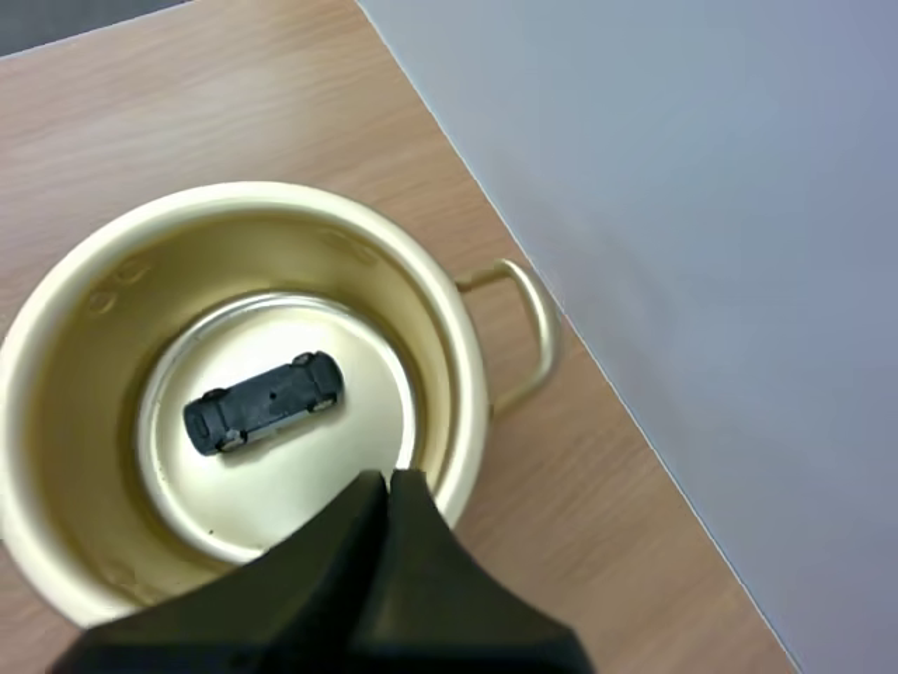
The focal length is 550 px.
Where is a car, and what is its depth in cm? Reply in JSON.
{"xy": [265, 399], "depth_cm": 23.9}
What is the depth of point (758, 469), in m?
0.203
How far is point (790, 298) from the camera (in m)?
0.155
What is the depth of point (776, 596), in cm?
23.2
